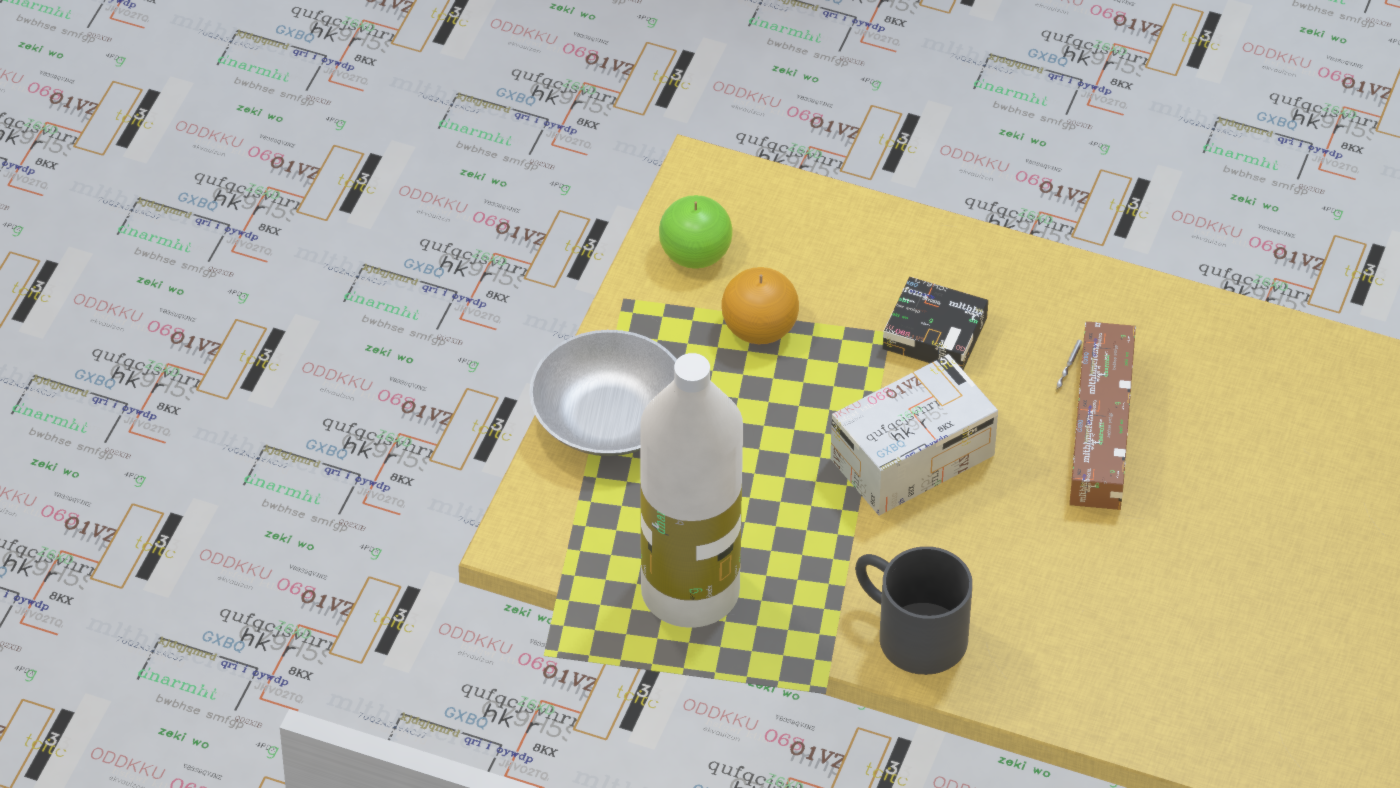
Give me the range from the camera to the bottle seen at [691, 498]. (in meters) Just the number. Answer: 4.43
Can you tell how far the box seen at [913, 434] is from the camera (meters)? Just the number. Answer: 4.63
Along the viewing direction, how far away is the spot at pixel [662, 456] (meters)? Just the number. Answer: 4.40
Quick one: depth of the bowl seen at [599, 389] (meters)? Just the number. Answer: 4.74
